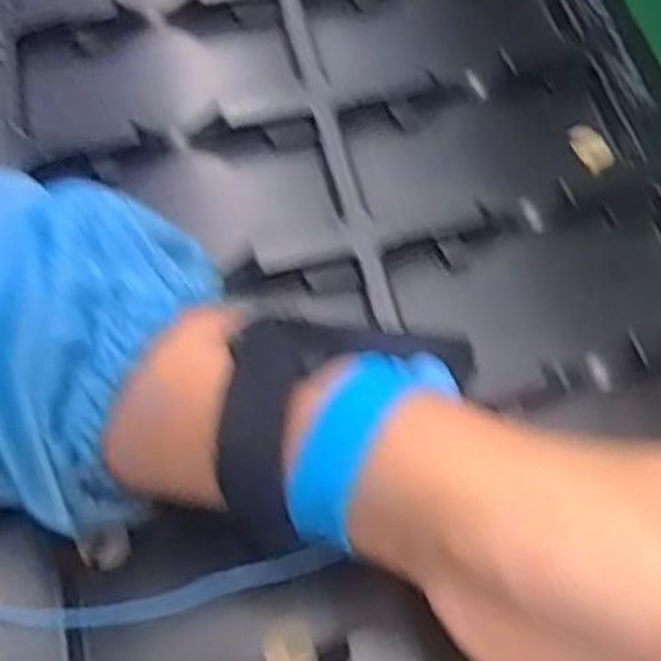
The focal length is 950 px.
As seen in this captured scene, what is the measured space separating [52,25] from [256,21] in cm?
10.0

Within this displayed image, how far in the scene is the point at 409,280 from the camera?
1.343 ft

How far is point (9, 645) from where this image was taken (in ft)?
1.094

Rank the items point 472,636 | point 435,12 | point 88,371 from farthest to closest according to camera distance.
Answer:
point 435,12, point 88,371, point 472,636

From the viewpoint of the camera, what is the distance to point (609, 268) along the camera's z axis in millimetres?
407

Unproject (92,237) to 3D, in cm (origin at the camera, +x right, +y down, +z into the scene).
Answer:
(-7.3, -2.9, 30.5)

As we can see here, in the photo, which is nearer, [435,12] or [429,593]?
[429,593]

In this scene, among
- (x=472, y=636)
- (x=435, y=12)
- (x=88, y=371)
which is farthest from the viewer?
(x=435, y=12)

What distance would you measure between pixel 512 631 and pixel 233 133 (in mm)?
277

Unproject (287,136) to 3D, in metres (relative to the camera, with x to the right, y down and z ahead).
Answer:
(-0.019, -0.092, 0.448)

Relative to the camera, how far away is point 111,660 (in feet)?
1.133

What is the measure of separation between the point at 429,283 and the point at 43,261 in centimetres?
17.0

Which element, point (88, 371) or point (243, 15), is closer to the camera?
point (88, 371)

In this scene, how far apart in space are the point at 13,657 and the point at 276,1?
32.9 cm

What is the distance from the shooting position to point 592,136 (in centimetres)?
44.3

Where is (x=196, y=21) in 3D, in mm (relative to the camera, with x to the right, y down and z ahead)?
(-68, -160, 494)

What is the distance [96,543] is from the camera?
35.7cm

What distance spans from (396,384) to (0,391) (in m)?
0.122

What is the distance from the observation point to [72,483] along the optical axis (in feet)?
1.012

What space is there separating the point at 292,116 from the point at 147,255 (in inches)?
6.11

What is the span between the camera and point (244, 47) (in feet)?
1.610

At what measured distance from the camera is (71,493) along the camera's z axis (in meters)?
0.311
